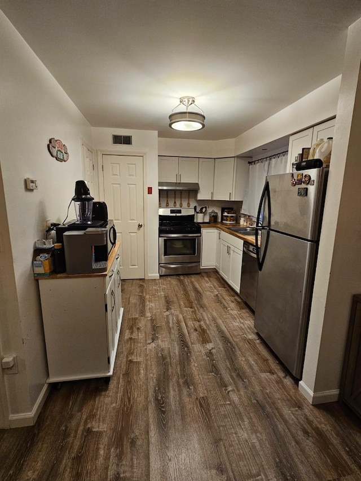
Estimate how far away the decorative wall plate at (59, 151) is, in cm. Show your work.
Opposite edges: (58, 139), (58, 161)
Real size: about 19.1 cm
Size in the image = 161 - 139 = 22 px
Focal length: about 230 px
Depth = focal length * real size / size in the image = 230 * 19.1 / 22 = 199.7 cm
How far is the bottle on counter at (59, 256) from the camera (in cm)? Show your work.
Opposite edges: (57, 242), (60, 273)
Real size: about 22.5 cm
Size in the image = sqrt((60 - 57)^2 + (273 - 242)^2) = 31 px
Depth = focal length * real size / size in the image = 230 * 22.5 / 31 = 166.9 cm
